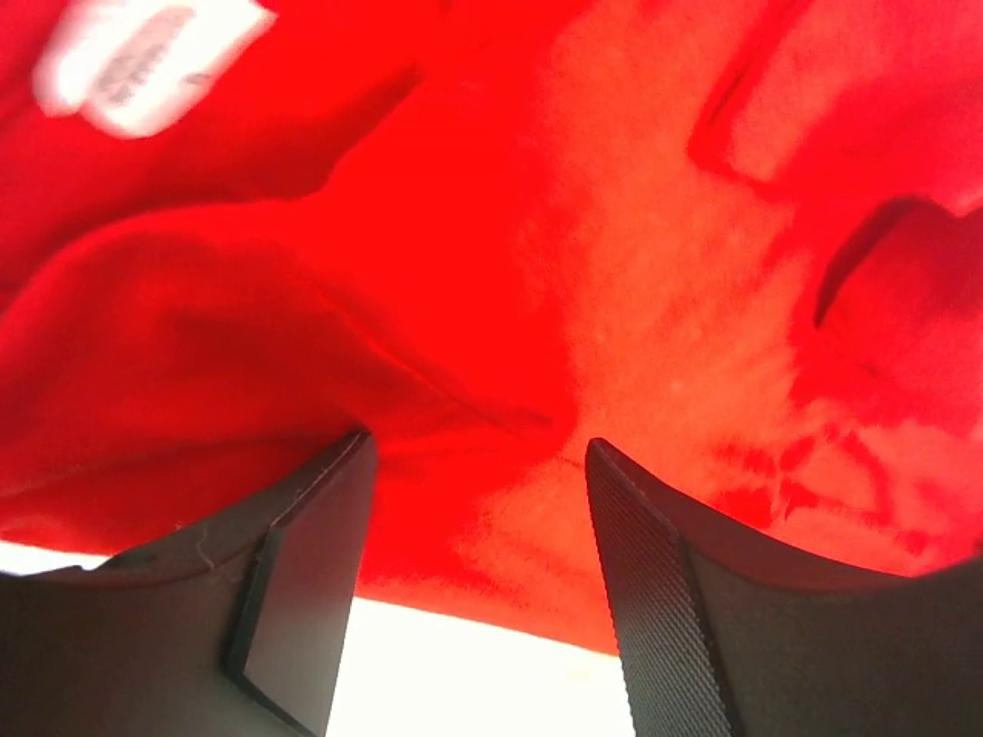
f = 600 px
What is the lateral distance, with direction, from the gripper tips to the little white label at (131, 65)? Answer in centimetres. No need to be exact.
Something like 5 cm to the left.
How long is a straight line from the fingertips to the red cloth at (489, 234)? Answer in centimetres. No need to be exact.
That's about 5 cm.
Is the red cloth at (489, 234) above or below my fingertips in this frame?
The red cloth at (489, 234) appears above the fingertips in the frame.
